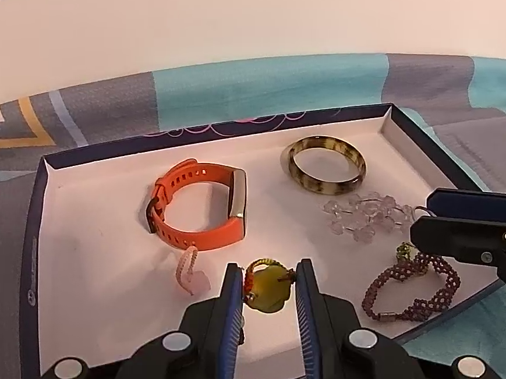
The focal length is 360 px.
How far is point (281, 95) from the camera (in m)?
0.339
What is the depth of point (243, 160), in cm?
27.3
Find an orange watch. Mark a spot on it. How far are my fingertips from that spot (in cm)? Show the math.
Where the fingertips would meet: at (265, 274), depth ~ 13.1 cm
Orange watch: at (187, 172), depth ~ 24.1 cm
Forward = object depth - fingertip depth = 24.1 - 13.1 = 11.0 cm
Right of the fingertips ~ -5.4 cm
Down from the fingertips ~ -4.1 cm
Straight-line distance = sqrt(forward**2 + right**2 + down**2) = sqrt(11.0**2 + (-5.4)**2 + (-4.1)**2) = 12.9 cm
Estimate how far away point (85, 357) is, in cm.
15.0
